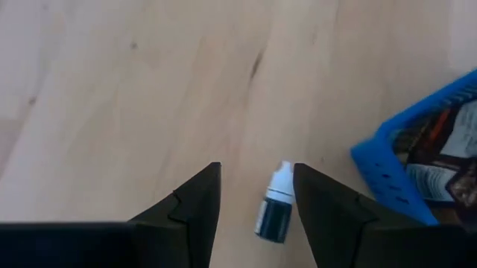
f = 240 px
### What's the biggest dimension of the small dark bottle located at column 276, row 208?
A: 5.1 cm B: 15.2 cm C: 7.3 cm D: 10.6 cm
A

### Before I do anything, I need to know how wide the small dark bottle located at column 276, row 208 is. Use cm.
1.7 cm.

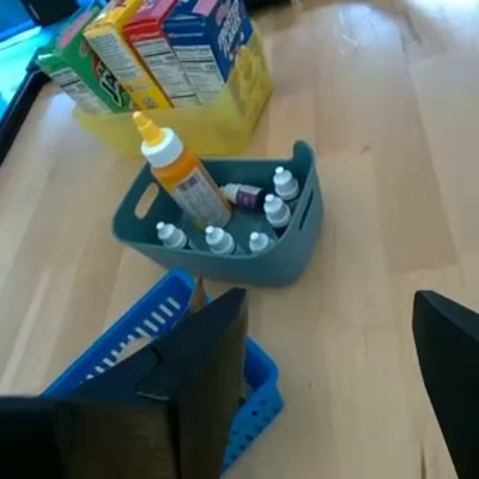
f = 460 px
### What's the biggest dimension of the orange-capped bottle located at column 178, row 169?
A: 11.2 cm B: 6.9 cm
A

### Before I do anything, I need to know how wide the orange-capped bottle located at column 178, row 169 is.
A: 1.7 cm B: 0.8 cm C: 6.4 cm D: 3.3 cm
D

